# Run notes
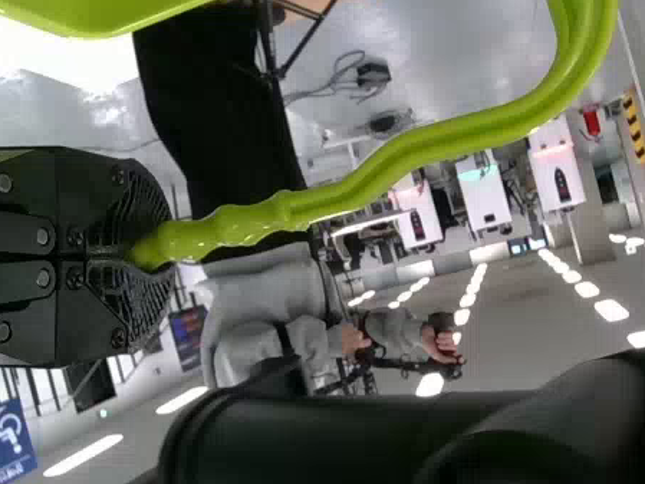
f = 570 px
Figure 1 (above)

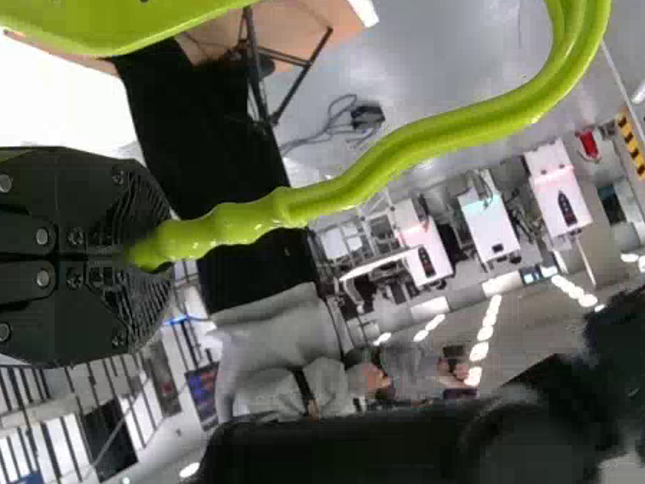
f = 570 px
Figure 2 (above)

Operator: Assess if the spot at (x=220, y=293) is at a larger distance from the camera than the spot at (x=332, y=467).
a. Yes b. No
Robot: a
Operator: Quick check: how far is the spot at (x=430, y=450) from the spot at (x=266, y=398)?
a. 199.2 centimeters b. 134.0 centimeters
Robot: b
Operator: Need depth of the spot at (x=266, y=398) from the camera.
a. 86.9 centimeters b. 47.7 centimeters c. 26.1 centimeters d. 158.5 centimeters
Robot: d
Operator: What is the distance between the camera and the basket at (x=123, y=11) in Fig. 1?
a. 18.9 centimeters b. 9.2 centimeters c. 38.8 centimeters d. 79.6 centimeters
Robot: c
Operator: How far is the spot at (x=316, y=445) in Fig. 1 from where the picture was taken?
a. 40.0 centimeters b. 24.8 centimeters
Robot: b
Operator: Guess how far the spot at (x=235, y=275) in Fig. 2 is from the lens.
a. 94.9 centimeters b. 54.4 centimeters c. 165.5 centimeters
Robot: c
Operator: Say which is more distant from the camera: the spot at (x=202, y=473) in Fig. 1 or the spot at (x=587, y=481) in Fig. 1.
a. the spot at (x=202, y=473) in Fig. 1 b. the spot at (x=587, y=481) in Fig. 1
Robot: a
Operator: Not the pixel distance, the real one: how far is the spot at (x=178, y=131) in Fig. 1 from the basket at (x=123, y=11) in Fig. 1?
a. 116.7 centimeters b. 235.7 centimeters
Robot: a
